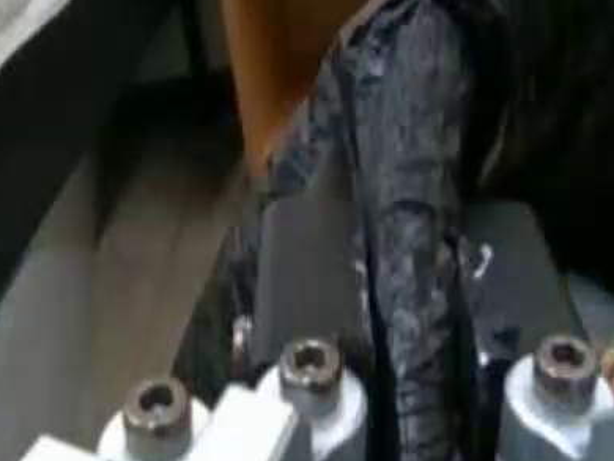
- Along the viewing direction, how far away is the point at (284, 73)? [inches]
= 40.4
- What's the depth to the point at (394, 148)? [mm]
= 116
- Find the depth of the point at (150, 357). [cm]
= 82.5
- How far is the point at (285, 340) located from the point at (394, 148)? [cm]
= 3.0
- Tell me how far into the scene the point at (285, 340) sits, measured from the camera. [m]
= 0.100
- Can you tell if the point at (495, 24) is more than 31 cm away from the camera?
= no
